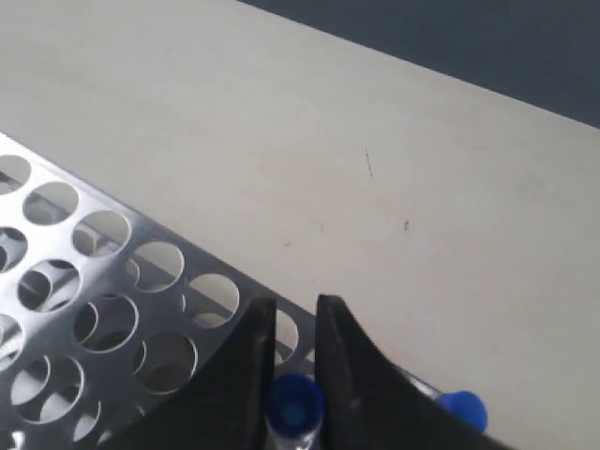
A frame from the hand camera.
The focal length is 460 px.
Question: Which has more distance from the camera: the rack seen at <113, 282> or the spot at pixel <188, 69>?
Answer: The spot at pixel <188, 69>.

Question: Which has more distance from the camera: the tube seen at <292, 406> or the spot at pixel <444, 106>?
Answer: The spot at pixel <444, 106>.

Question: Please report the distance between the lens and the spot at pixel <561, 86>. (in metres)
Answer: 0.392m.

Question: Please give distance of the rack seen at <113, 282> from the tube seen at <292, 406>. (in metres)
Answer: 0.110m.

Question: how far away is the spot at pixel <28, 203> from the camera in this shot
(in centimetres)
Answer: 19.5cm.

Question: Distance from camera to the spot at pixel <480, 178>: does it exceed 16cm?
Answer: Yes.

